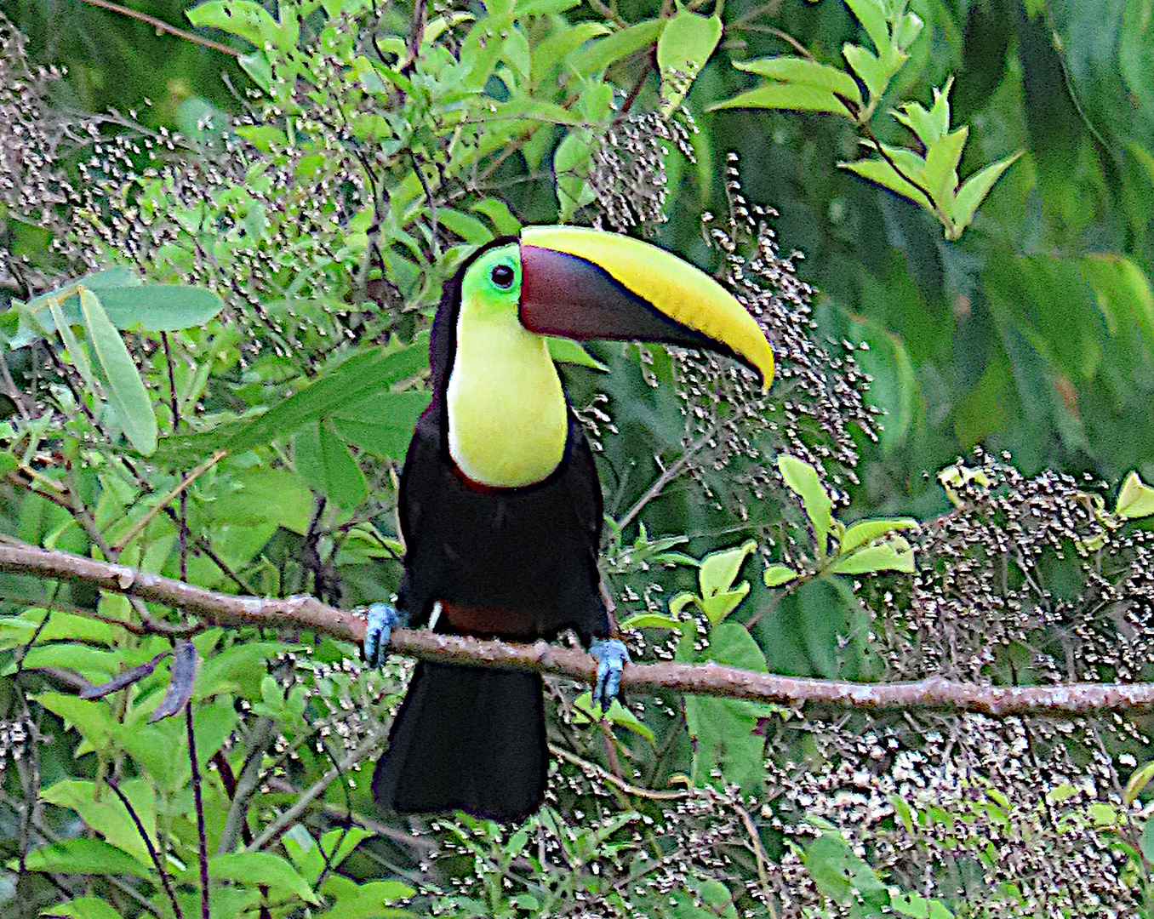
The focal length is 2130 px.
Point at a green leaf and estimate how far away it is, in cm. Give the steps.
Location: (334, 391)
Edges: (227, 447), (426, 345)
Apparent span = √((426 − 227)² + (447 − 345)²) = 224 px
Real span ≈ 11.7 cm
Depth = focal length × real span / apparent span = 2130 × 11.7 / 224 = 111.3 cm
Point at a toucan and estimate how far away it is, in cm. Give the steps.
Location: (517, 499)
Edges: (430, 813), (596, 231)
Apparent span = √((596 − 430)² + (813 − 231)²) = 605 px
Real span ≈ 39.4 cm
Depth = focal length × real span / apparent span = 2130 × 39.4 / 605 = 138.7 cm
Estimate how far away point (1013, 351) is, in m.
1.816
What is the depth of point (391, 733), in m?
1.390
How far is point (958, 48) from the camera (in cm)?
180.6
